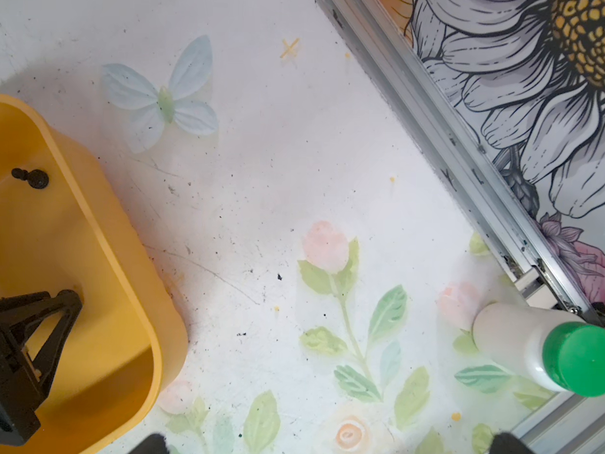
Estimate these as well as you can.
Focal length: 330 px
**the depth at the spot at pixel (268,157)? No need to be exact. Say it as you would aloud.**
Three hundred sixteen millimetres

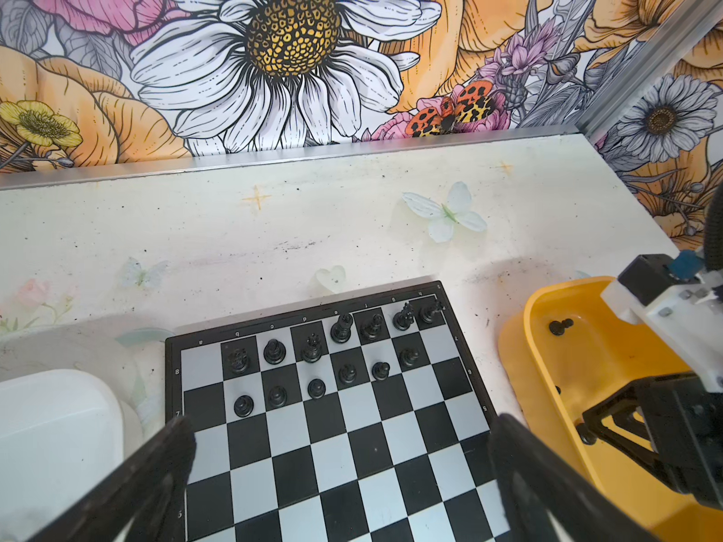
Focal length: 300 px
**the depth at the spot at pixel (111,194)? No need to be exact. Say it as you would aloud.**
Three hundred thirty-seven millimetres

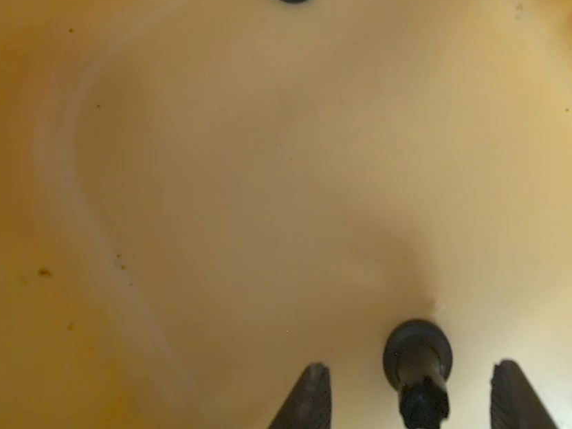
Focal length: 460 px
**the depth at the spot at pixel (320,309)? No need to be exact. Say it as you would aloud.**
One hundred thirty-one millimetres

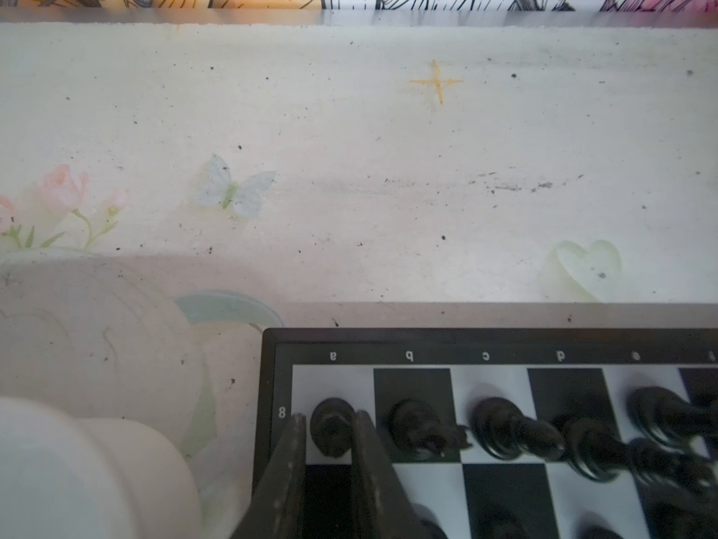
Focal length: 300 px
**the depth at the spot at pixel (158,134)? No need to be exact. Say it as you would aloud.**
One hundred seventy millimetres

